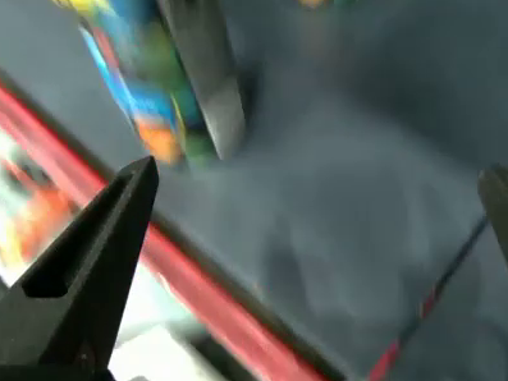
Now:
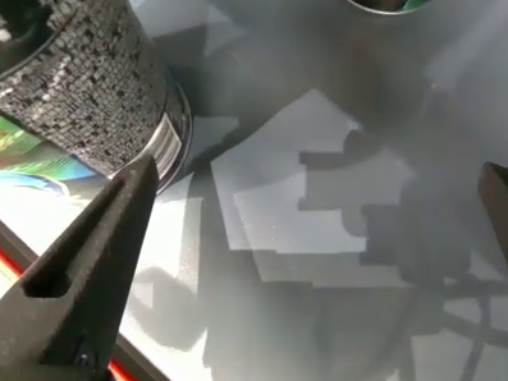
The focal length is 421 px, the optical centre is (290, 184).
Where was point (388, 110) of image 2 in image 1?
[330, 62]
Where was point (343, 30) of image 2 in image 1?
[300, 20]
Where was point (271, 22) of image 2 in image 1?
[252, 20]
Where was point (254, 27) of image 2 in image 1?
[240, 24]
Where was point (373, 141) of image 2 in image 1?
[319, 81]
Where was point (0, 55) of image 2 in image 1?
moved
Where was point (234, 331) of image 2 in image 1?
[221, 196]
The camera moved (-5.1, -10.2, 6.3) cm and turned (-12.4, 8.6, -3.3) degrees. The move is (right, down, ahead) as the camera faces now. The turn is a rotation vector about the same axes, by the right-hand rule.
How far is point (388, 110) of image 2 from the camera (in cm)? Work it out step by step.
In image 1: (330, 62)
Lens distortion: small
Corrected for the turn = (330, 62) rotated by (12.4, -8.6, 3.3) degrees = (278, -43)
Parallax in y = -43 − 110 = -153 px
Pixels from centre = -43 − 184 = -227 px
Depth = (focal length × move down − pixels from centre × move ahead) ÷ parallax = (421 × (-10.2) − (-227) × 6.3) ÷ (-153) = (-4294.2 − (-1430.1)) ÷ (-153) = -2864.1 ÷ (-153) = 18.7 cm
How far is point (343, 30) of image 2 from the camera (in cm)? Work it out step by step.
In image 1: (300, 20)
Lens distortion: small
Corrected for the turn = (300, 20) rotated by (12.4, -8.6, 3.3) degrees = (247, -99)
Parallax in y = -99 − 30 = -129 px
Pixels from centre = -99 − 184 = -283 px
Depth = (focal length × move down − pixels from centre × move ahead) ÷ parallax = (421 × (-10.2) − (-283) × 6.3) ÷ (-129) = (-4294.2 − (-1782.9)) ÷ (-129) = -2511.3 ÷ (-129) = 19.5 cm
